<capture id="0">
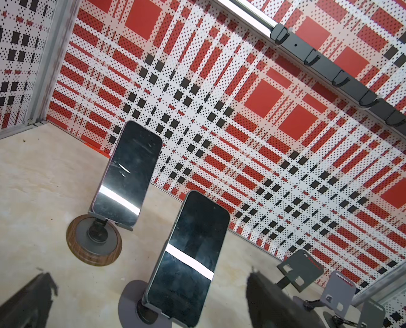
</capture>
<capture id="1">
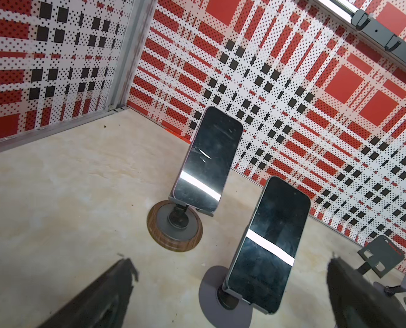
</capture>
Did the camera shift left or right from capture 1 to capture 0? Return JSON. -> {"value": "right"}
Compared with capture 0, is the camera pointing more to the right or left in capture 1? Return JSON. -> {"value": "left"}
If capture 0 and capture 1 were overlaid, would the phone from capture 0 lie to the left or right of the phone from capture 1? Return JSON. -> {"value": "left"}
